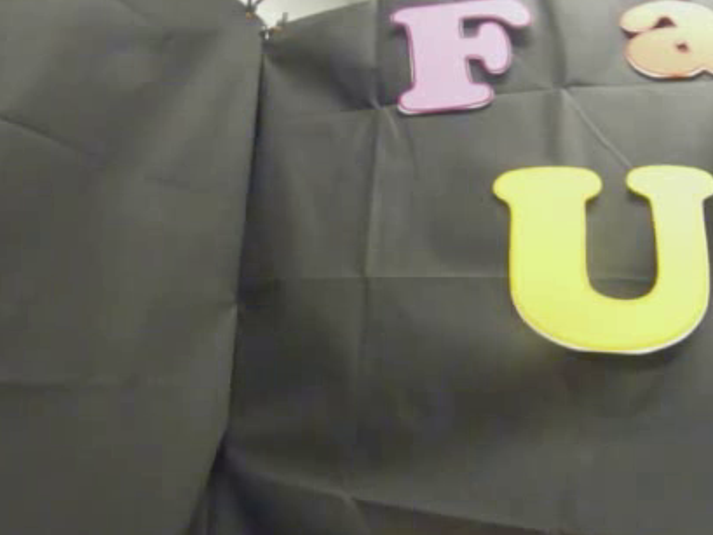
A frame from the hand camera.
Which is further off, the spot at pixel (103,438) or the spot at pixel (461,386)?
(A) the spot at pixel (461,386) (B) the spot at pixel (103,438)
(A) the spot at pixel (461,386)
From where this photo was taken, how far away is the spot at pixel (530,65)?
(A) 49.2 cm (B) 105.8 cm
(B) 105.8 cm
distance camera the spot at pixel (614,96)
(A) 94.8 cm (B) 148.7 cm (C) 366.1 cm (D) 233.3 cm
(A) 94.8 cm
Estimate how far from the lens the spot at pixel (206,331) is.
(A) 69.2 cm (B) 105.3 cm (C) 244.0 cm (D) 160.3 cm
(B) 105.3 cm
